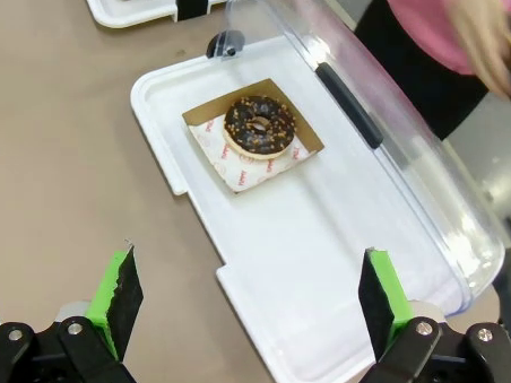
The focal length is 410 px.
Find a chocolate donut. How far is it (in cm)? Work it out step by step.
Position in the image: (259, 129)
Endpoints: (224, 127), (294, 127)
Apparent size = 294 - 224 = 70 px
Actual size ≈ 9.1 cm
Distance from the camera = focal length × actual size / apparent size = 410 × 9.1 / 70 = 53.3 cm
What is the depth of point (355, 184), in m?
0.538
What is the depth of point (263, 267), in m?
0.459
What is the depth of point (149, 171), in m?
0.504
